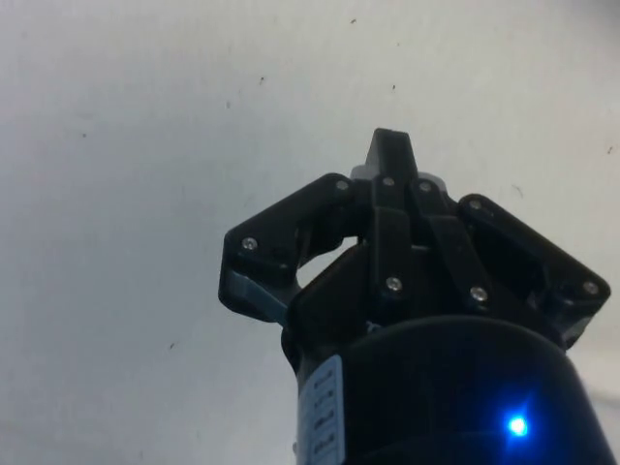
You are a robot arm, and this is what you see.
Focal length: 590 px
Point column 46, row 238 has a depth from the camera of 51.1 cm.
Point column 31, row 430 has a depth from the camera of 63.0 cm.
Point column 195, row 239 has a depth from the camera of 51.8 cm.
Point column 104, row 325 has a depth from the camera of 56.2 cm.
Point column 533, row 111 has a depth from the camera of 46.8 cm.
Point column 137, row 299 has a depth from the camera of 54.9 cm.
